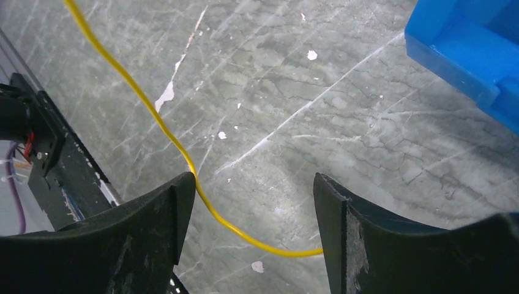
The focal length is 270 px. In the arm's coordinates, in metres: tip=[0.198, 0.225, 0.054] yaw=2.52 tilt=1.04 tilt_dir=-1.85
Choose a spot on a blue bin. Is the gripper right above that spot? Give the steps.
Blue bin: at (462, 32)
Going straight down, the gripper lands at: (290, 176)
Gap right in the image ≈ 0.097 m
Gap up in the image ≈ 0.056 m
Image right, in the arm's axes = (cos(yaw), sin(yaw)) = (cos(2.52), sin(2.52)) = (-0.813, 0.582)
Image up, in the arm's axes = (-sin(yaw), cos(yaw)) = (-0.582, -0.813)
Move = gap right * image right + gap up * image up = 0.097 * (-0.813, 0.582) + 0.056 * (-0.582, -0.813) = (-0.111, 0.011) m
Goal = tip + move = (0.198, 0.225) + (-0.111, 0.011) = (0.087, 0.236) m
Length of the move = sqrt((-0.111)^2 + 0.011^2) = 0.112 m
Lined up (within 0.02 m)? 0.112 >= 0.02, so no
